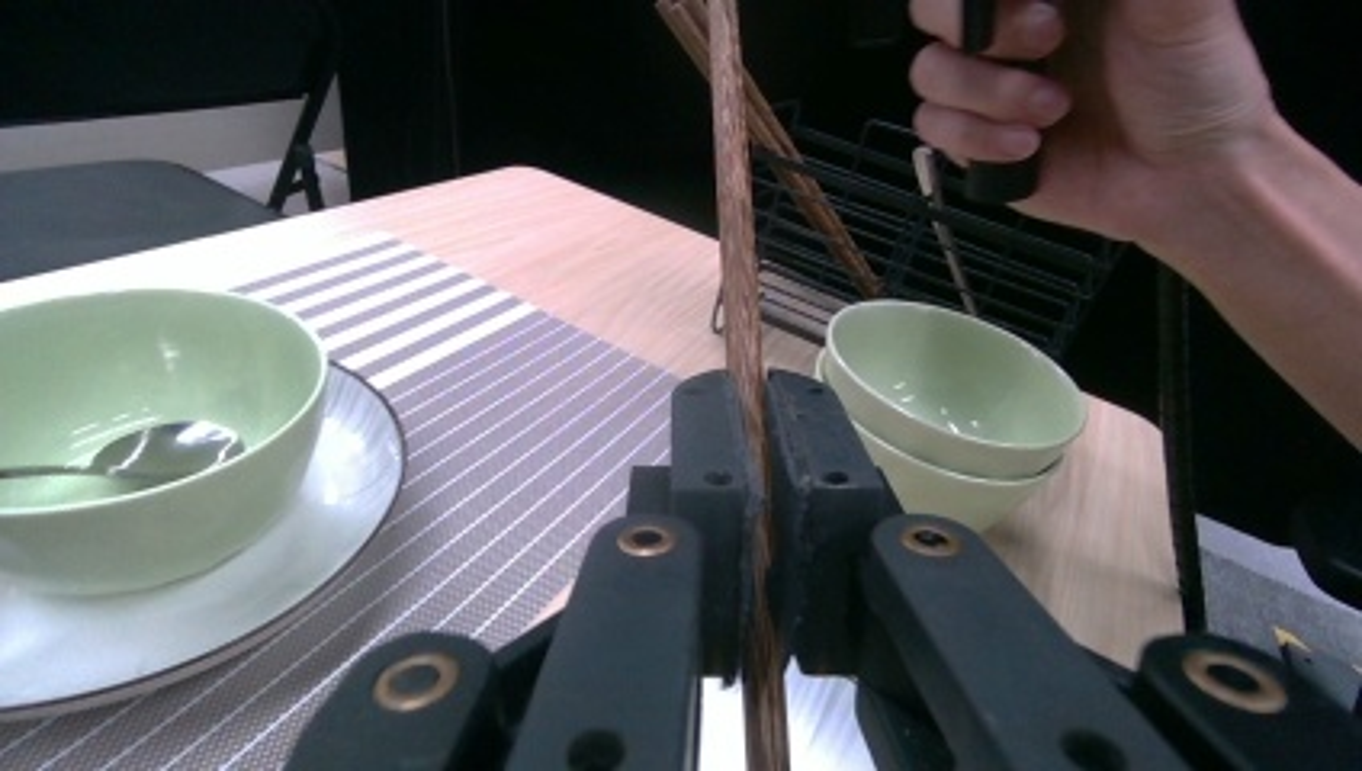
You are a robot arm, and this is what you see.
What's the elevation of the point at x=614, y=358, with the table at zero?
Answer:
Its height is 0cm.
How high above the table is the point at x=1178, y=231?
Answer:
Its height is 18cm.
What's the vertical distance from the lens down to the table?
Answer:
It's 22cm up.
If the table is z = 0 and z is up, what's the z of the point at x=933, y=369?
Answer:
Its height is 6cm.
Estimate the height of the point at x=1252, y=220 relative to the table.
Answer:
It's 19cm up.
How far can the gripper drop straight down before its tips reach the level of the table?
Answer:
I'd estimate 16cm.
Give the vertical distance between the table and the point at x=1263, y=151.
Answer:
Its height is 21cm.
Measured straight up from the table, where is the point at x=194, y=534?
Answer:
It's 4cm up.
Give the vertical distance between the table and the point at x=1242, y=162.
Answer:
Its height is 20cm.
